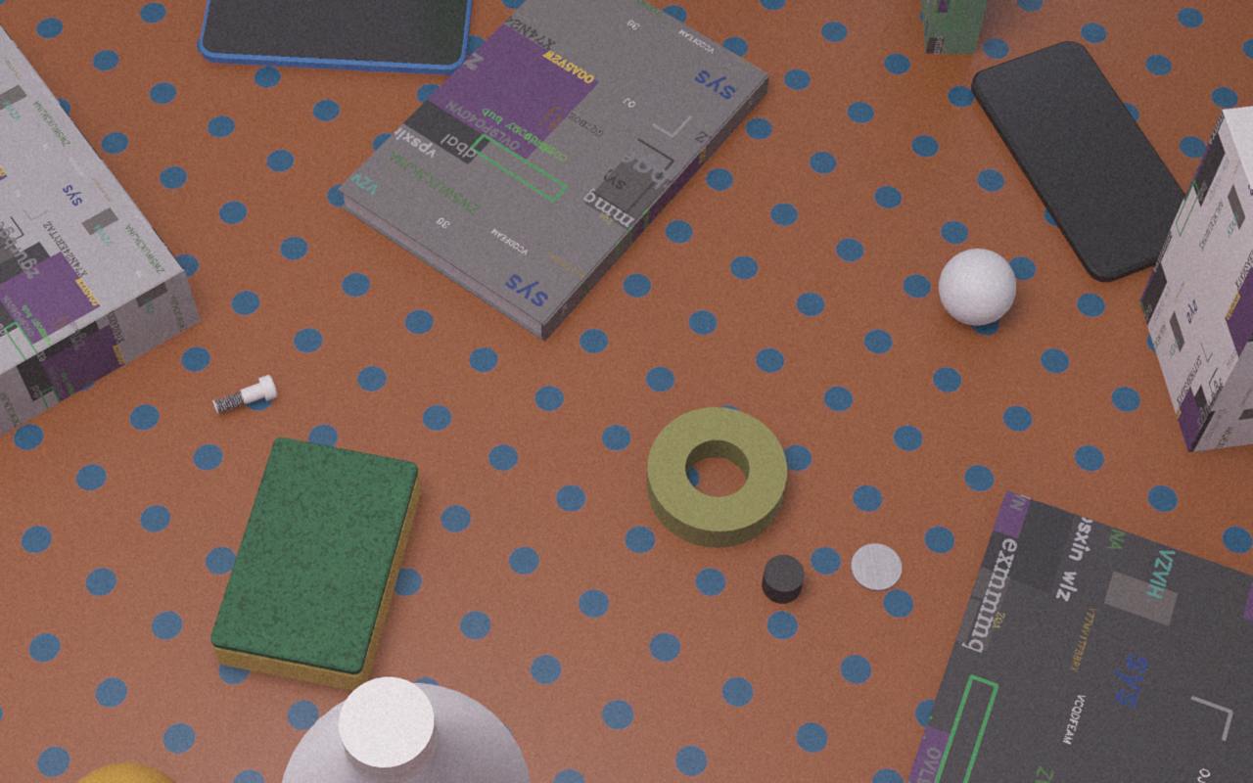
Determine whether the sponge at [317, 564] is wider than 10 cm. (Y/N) N
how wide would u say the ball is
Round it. It's about 4 cm across.
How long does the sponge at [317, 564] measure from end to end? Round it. 12 cm or so.
